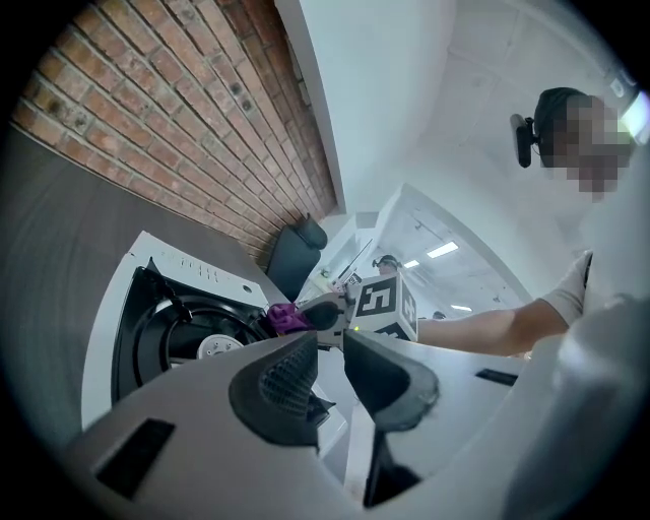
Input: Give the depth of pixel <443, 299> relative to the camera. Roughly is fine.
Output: 5.2m
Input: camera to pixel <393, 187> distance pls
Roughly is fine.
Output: 1.4m
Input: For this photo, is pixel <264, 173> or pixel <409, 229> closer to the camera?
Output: pixel <264, 173>
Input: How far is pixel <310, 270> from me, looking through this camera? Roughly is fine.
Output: 1.3m
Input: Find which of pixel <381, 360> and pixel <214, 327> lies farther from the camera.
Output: pixel <214, 327>
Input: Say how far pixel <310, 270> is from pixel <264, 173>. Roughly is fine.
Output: 0.8m
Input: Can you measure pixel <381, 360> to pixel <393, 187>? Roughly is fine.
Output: 1.6m
